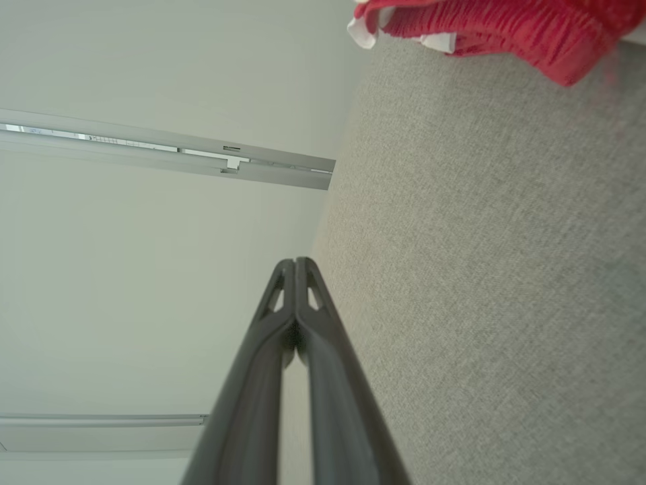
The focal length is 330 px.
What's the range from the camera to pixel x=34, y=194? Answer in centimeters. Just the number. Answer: 57.7
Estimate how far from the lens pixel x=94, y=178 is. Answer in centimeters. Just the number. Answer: 59.5
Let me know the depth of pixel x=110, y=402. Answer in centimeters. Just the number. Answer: 94.0
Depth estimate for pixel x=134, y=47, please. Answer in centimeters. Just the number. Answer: 51.0
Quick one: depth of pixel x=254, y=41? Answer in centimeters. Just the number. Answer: 56.4
